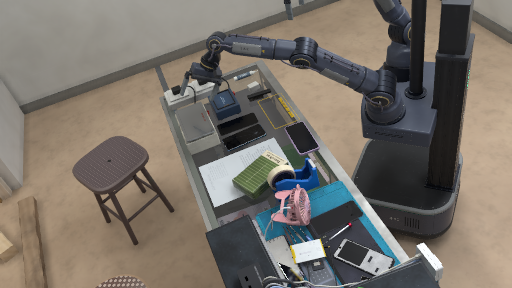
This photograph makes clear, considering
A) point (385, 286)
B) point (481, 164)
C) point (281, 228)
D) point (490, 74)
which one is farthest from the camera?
point (490, 74)

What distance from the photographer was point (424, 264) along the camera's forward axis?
1.070 meters

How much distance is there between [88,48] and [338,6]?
2.060 meters

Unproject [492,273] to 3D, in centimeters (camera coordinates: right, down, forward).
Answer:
(104.5, 57.2, 213.8)

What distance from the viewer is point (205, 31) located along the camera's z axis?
154.12 inches

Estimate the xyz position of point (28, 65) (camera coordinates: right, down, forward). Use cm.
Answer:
(-168.8, -58.3, 359.0)

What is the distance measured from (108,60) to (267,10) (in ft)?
4.405

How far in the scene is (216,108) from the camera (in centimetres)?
189.6

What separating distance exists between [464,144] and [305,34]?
1645 mm

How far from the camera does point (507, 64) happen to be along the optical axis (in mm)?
3136

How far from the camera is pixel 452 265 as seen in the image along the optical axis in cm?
220.1

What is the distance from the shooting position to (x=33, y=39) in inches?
137.38

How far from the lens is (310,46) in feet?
5.440

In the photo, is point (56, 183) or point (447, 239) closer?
point (447, 239)

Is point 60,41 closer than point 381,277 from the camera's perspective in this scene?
No

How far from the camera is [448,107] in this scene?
1889 mm

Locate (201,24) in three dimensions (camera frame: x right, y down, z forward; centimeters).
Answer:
(-43.6, -95.5, 386.6)

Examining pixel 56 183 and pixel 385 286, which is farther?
pixel 56 183

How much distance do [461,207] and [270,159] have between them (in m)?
1.272

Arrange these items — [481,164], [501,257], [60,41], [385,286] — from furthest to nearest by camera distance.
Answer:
1. [60,41]
2. [481,164]
3. [501,257]
4. [385,286]

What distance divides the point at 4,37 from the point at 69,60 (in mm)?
458

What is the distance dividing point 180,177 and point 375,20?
2.029m

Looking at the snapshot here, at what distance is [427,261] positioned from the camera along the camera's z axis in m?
1.147
